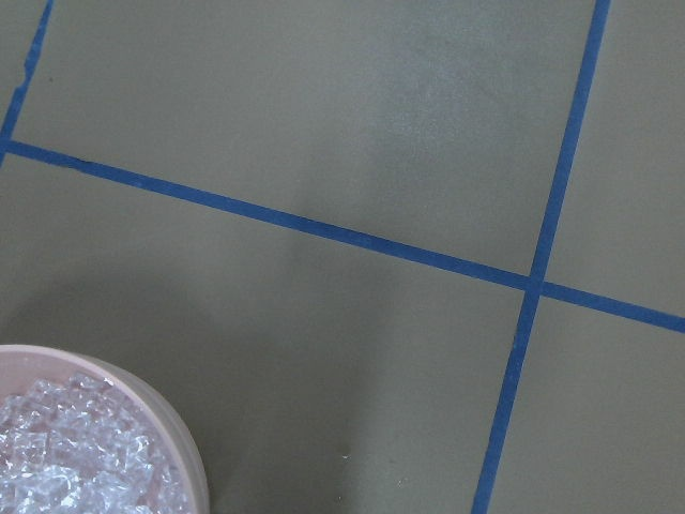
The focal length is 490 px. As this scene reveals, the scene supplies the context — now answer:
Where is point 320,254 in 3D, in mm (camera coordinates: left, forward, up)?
(16, 350, 1)

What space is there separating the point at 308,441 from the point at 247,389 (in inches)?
2.15

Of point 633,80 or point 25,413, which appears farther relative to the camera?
point 633,80

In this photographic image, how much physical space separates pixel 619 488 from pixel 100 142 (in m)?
0.434

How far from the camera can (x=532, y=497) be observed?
12.77 inches

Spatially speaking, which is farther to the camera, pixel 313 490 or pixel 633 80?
pixel 633 80

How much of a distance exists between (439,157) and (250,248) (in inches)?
5.88

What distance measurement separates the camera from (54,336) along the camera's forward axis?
0.352 m

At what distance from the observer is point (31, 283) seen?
35.8 centimetres

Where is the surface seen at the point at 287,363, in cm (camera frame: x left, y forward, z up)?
(3.9, 34.2, -7.5)

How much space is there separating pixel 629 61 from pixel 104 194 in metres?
0.393

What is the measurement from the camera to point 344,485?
33.1cm

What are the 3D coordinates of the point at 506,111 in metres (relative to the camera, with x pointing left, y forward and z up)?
(-0.117, 0.355, 0.103)

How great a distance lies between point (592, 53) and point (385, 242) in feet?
0.669

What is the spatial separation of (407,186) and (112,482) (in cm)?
26.7

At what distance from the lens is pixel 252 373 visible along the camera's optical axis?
343 millimetres

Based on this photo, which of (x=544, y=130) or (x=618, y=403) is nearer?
(x=618, y=403)

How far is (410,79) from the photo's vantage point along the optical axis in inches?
14.22

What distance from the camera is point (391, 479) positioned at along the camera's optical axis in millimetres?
330

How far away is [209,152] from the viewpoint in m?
0.362

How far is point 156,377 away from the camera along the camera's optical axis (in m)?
0.345
